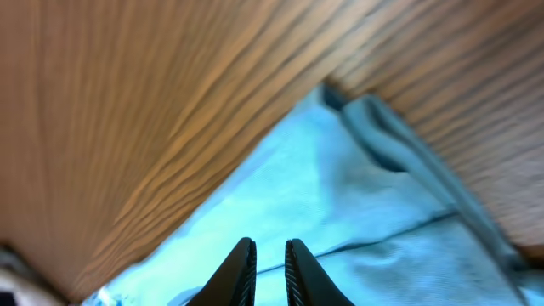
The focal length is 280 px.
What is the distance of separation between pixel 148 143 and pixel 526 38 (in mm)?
202

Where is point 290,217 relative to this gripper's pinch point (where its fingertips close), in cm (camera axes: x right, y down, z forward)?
(1.2, 0.4, 6.9)

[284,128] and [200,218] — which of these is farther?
[200,218]

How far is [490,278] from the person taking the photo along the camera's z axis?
0.128 metres

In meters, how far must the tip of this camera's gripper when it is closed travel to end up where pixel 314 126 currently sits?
0.063

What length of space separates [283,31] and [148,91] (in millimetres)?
99

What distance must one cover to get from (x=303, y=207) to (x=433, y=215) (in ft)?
0.210

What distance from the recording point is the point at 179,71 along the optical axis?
15.2 centimetres

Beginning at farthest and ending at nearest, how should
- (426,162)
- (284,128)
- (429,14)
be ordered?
(284,128) > (426,162) > (429,14)

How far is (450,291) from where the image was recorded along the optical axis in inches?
5.53

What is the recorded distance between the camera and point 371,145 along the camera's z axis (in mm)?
122

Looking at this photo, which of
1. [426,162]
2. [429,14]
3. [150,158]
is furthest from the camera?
[150,158]

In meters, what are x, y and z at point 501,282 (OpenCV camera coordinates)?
(0.107, 0.060, 0.126)

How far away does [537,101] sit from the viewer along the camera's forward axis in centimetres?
9.1

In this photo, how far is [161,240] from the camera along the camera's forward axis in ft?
0.854

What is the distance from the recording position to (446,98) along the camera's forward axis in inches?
3.99

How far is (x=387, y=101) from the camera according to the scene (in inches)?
4.37

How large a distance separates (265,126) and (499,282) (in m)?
0.132

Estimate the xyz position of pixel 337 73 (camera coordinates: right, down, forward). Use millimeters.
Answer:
(28, -33, 115)

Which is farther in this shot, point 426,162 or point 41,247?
point 41,247

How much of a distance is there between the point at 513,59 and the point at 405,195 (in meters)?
0.065

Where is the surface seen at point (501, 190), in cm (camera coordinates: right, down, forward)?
(9.2, 1.6, 10.8)

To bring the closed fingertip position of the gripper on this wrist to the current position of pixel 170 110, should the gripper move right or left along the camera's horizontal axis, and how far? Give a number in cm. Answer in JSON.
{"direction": "left", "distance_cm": 6.1}

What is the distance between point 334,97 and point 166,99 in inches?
4.06

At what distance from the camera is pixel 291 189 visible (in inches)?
5.99

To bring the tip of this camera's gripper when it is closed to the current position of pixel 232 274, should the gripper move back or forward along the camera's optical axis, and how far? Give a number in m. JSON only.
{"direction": "back", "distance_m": 0.029}
